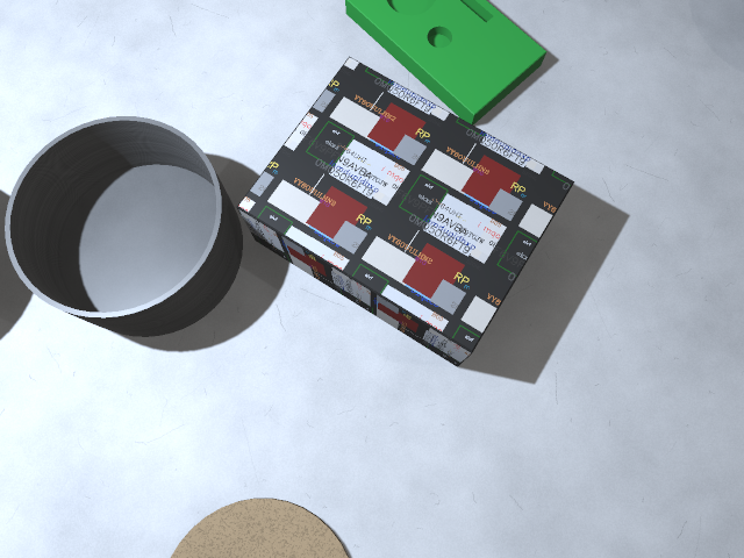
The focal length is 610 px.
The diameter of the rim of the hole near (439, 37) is 1.4 cm.
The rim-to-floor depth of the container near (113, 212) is 4.6 cm.
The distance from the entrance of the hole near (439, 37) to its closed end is 0.7 cm.
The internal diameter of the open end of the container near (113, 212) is 9.4 cm.
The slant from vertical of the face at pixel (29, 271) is 1°.
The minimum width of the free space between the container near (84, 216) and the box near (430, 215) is 0.6 cm.
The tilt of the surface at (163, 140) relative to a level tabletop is 90°.
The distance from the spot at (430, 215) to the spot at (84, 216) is 18.7 cm.
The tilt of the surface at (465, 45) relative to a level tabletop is 0°.
